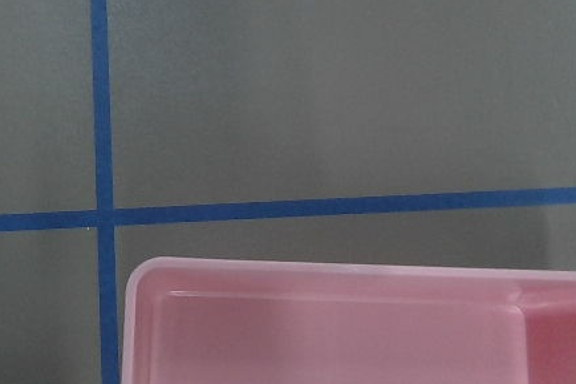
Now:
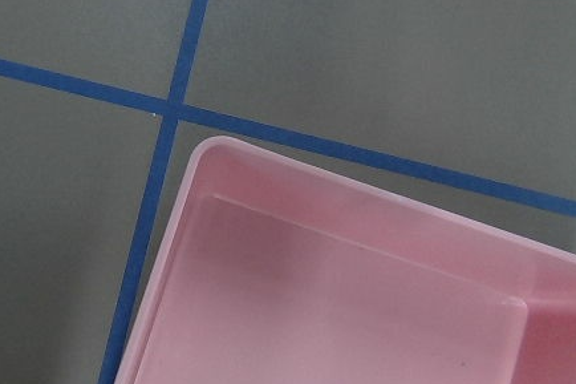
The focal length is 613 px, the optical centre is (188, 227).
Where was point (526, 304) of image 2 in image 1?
[519, 310]
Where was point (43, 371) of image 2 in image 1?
out of view
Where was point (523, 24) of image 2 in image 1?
[429, 29]
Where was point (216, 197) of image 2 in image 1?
[175, 294]
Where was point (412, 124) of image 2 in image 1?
[349, 160]
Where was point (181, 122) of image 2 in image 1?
[117, 228]
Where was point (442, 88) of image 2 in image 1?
[369, 116]
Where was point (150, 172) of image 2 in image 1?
[100, 288]
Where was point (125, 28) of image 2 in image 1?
[33, 150]
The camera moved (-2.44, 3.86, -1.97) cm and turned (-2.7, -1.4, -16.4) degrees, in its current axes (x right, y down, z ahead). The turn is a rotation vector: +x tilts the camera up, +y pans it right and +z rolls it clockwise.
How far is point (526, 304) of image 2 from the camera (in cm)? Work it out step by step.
In image 1: (519, 310)
Lens distortion: small
With the camera's turn undone = (519, 310) rotated by (2.7, 1.4, 16.4) degrees = (502, 374)
Shift in y = 374 − 304 = 70 px
Pixels from centre = 374 − 227 = 147 px
Depth = (focal length × move down − pixels from centre × move ahead) / shift = (613 × 3.86 − 147 × (-1.97)) / 70 = (2366.18 − (-289.59)) / 70 = 2655.77 / 70 = 37.9 cm
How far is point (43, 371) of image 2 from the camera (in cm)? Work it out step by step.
In image 1: out of view, so can't triangulate
Depth ≈ 36.7 cm
